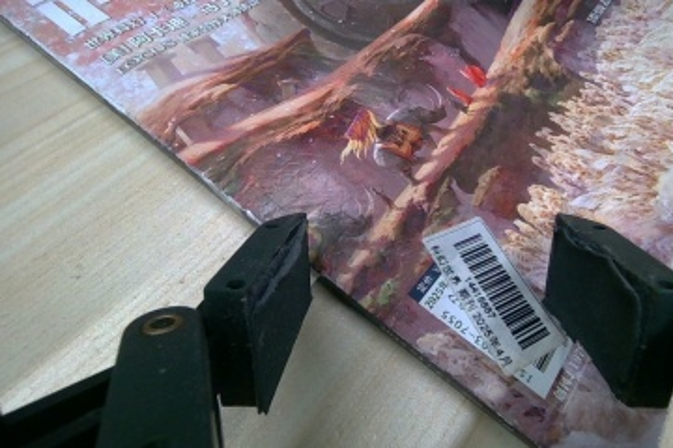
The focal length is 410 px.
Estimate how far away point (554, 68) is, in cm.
14.6
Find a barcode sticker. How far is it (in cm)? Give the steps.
Location: (500, 303)
Endpoints: (450, 230), (536, 359)
Apparent span = √((536 - 450)² + (359 - 230)²) = 155 px
Physical span ≈ 4.0 cm
Distance from the camera = focal length × physical span / apparent span = 410 × 4.0 / 155 = 10.6 cm
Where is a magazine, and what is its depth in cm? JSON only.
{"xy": [397, 116], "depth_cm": 13.8}
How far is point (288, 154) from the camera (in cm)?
12.8
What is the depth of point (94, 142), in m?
0.13
